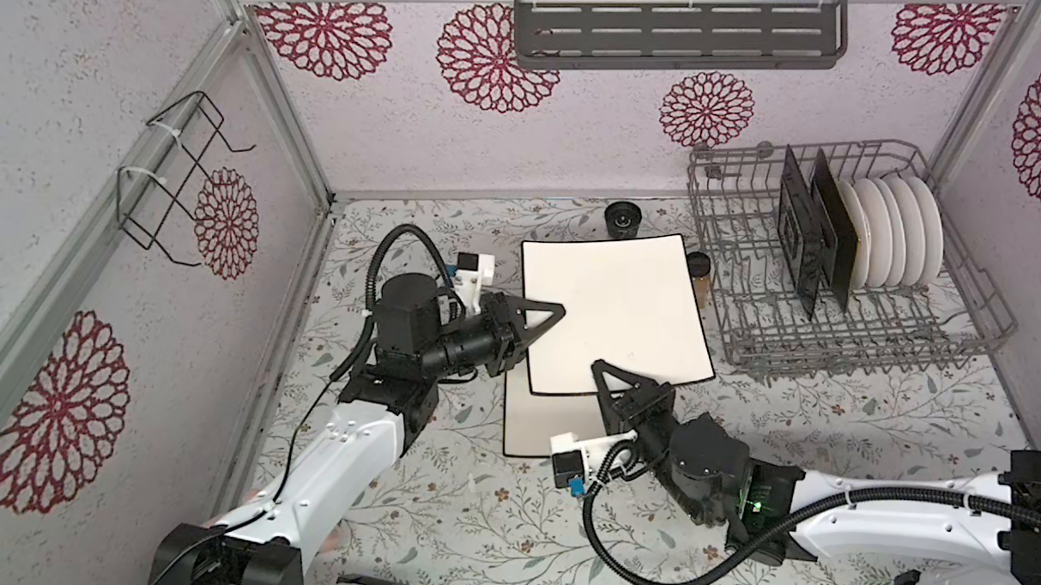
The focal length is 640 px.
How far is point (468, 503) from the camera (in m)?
0.866
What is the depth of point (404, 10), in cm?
99.0
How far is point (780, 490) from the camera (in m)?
0.597
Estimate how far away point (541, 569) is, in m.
0.812
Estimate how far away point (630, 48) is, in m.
0.957
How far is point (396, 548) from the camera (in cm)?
83.0
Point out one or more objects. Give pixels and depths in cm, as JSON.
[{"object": "grey wire dish rack", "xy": [846, 258], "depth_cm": 95.0}, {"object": "salt grinder black lid", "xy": [618, 212], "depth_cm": 104.4}]
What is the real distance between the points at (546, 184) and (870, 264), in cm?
61.0
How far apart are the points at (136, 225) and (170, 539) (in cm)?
44.1
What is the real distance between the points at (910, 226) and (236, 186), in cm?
104.8
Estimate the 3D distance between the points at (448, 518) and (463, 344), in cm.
30.1
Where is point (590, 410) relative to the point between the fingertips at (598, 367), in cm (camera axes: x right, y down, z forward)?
-0.9, 4.3, -3.0
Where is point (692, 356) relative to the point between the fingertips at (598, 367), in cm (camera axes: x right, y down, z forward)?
10.8, -1.5, -1.1
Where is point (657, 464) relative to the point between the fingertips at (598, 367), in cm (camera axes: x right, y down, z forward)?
6.0, 8.1, -10.2
